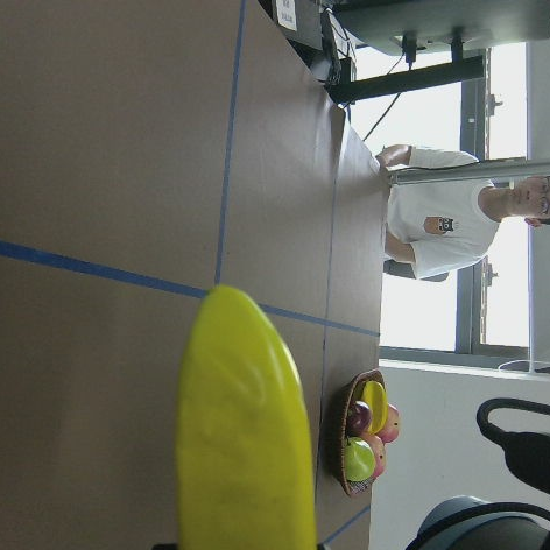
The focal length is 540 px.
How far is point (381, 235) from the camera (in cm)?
129.7
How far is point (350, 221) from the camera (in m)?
1.085
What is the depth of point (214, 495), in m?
0.139
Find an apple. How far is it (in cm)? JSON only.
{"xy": [358, 413], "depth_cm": 97.1}
